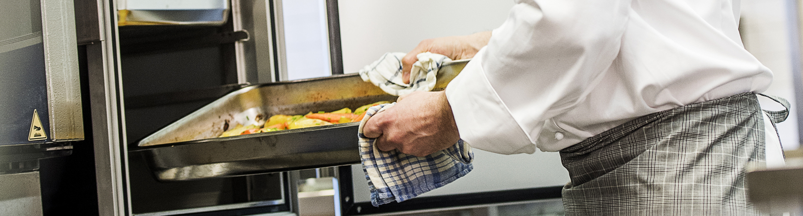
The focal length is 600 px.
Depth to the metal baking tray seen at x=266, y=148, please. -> roughly 76.1 centimetres
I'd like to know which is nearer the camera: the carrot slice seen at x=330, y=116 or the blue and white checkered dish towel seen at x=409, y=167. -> the blue and white checkered dish towel
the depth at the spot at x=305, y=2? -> roughly 120.1 centimetres
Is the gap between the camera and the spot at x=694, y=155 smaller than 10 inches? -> no
